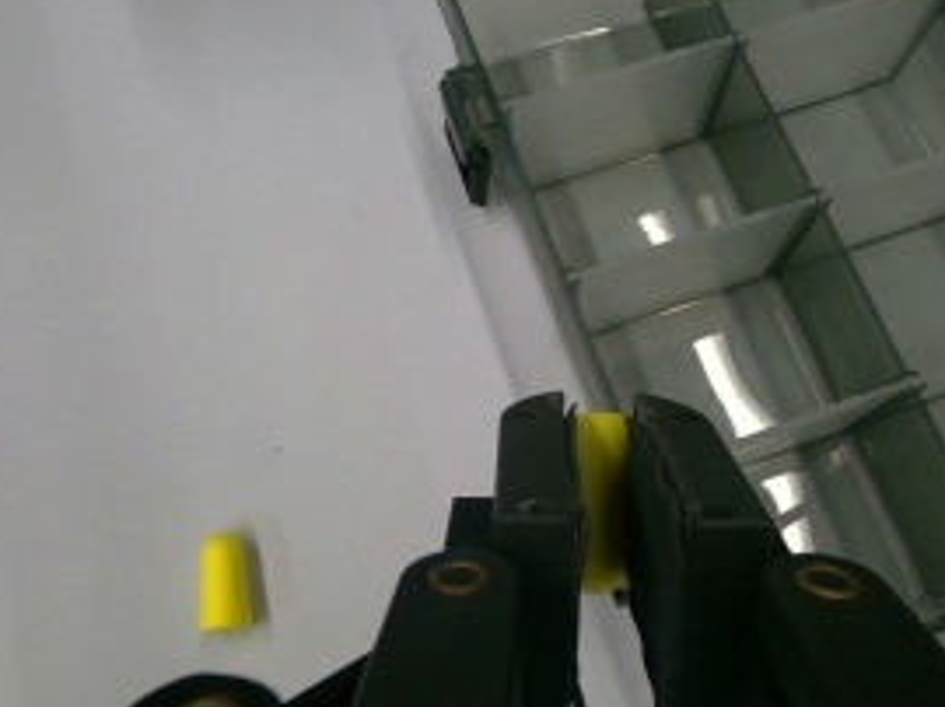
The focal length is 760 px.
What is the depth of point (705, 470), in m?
0.075
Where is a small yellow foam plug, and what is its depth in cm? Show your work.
Position in the image: (225, 603)
Opposite edges: (225, 533), (225, 631)
Span in the image = 631 - 533 = 98 px
Real span ~ 2.4 cm
Depth = focal length * real span / span in the image = 760 * 2.4 / 98 = 18.6 cm
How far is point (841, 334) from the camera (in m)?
0.189
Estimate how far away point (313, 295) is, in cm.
21.9
